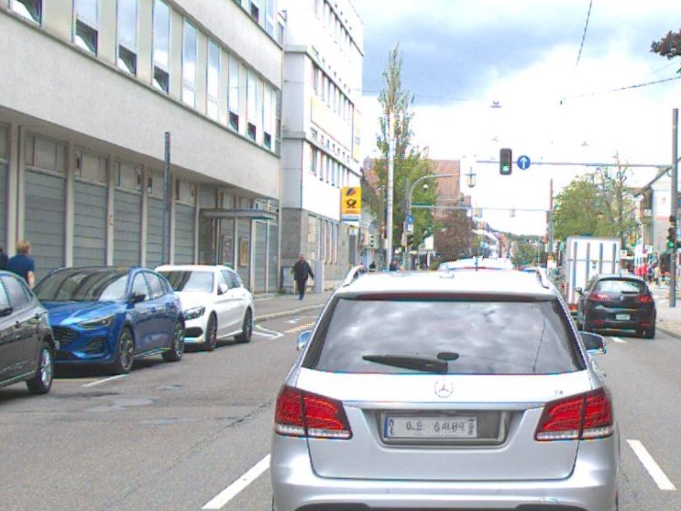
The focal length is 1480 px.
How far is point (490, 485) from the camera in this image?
6.82 m

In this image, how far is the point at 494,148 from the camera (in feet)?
198

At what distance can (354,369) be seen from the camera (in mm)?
6990

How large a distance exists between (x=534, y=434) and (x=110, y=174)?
101 ft

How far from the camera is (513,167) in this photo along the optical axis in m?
60.1

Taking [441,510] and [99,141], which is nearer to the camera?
[441,510]

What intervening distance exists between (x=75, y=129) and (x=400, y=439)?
81.4ft

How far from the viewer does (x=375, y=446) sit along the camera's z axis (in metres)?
6.94

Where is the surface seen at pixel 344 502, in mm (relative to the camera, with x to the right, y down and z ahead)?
(21, 1089, 6884)

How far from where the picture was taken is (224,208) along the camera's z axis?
47.6 metres

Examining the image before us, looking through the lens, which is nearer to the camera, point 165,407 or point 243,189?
point 165,407

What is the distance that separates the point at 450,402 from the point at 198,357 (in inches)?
713

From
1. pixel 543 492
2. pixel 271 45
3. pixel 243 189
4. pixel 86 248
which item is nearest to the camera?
pixel 543 492

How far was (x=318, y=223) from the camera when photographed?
2723 inches

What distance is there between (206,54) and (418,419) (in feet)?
124

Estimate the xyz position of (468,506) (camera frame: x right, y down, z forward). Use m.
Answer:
(0.59, 1.10, 6.75)

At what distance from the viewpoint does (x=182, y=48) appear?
41.0m

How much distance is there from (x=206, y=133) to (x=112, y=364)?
23.1m

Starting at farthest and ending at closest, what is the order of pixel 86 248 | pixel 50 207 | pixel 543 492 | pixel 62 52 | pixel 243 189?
pixel 243 189
pixel 86 248
pixel 50 207
pixel 62 52
pixel 543 492

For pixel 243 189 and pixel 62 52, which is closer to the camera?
pixel 62 52

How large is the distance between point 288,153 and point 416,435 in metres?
57.6

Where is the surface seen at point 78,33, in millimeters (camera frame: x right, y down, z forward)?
(-5337, -4334, 31265)

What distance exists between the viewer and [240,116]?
49842 millimetres
